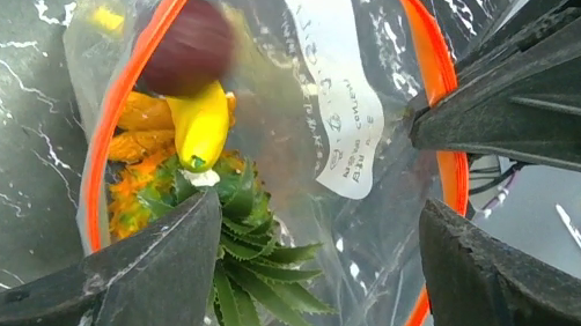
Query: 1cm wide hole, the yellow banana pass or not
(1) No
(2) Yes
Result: 1
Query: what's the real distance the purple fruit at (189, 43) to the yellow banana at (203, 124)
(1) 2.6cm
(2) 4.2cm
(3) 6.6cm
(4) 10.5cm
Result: 2
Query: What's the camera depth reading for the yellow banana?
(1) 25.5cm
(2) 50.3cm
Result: 1
